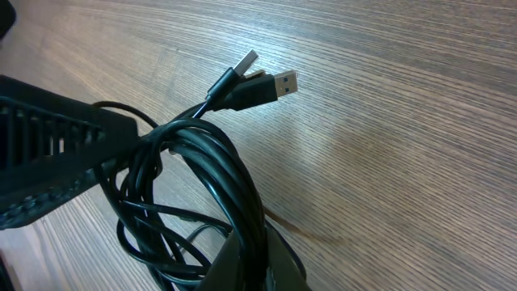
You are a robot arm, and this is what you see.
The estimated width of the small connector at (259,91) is 15 mm.
